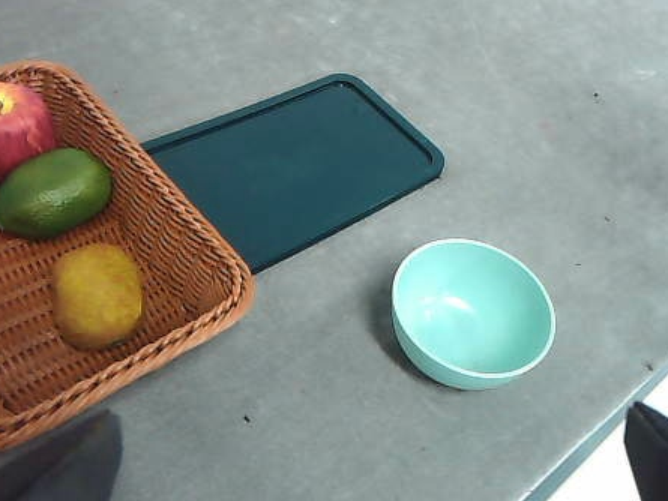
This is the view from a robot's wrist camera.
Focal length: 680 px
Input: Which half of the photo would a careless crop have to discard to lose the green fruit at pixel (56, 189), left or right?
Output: left
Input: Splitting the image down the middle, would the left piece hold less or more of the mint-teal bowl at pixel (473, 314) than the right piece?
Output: less
